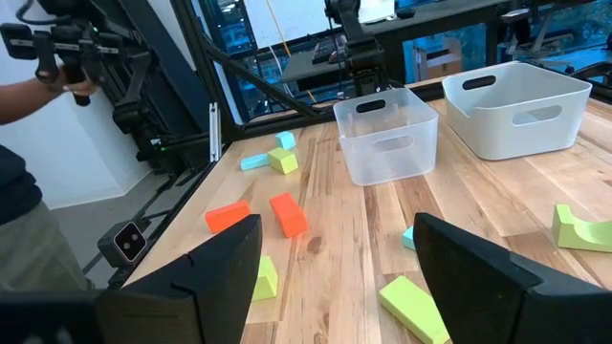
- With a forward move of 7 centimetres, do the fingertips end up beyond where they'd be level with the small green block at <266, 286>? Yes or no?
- No
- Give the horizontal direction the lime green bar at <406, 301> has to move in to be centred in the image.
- Left
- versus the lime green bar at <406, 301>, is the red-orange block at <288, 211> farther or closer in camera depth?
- Farther
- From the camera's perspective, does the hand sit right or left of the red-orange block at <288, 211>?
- Right
